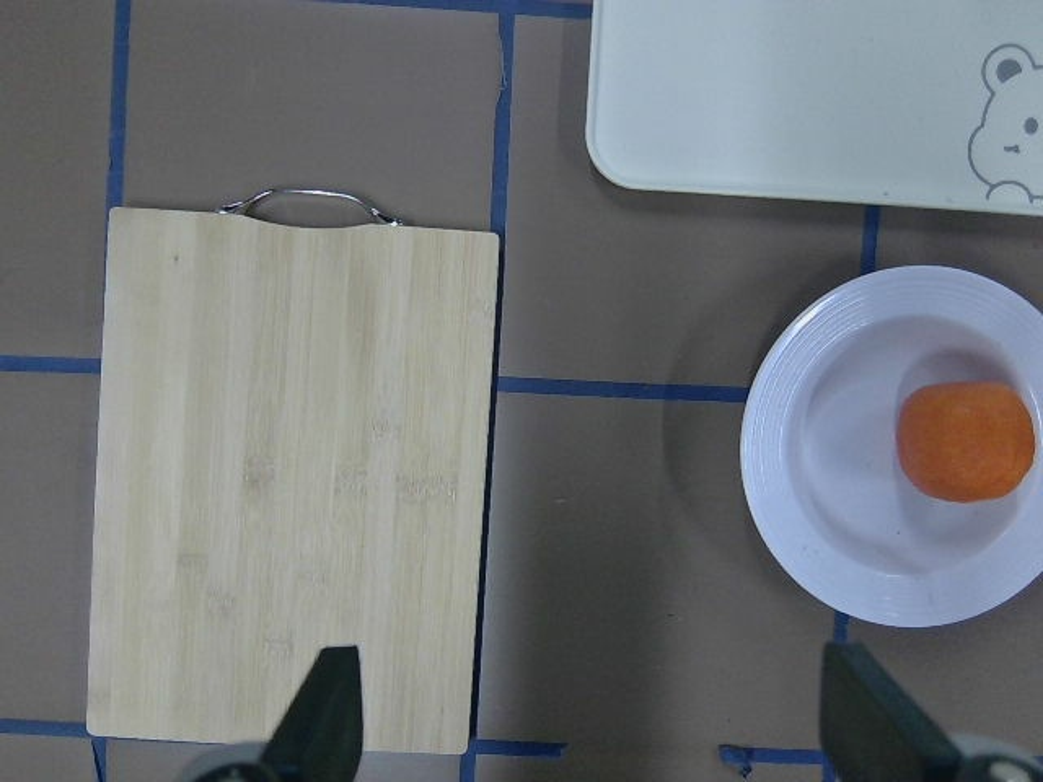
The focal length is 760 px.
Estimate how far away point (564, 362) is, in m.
0.49
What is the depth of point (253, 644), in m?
0.47
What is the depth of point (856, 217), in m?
0.49
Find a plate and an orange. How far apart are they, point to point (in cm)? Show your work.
Plate: at (892, 554), depth ≈ 48.0 cm
Orange: at (965, 432), depth ≈ 42.6 cm
Difference in the image plane ≈ 8.2 cm
Depth difference = 48.0 - 42.6 = 5.4 cm
Distance = sqrt(difference in the image plane^2 + depth difference^2) = sqrt(8.2^2 + 5.4^2) = 9.8 cm
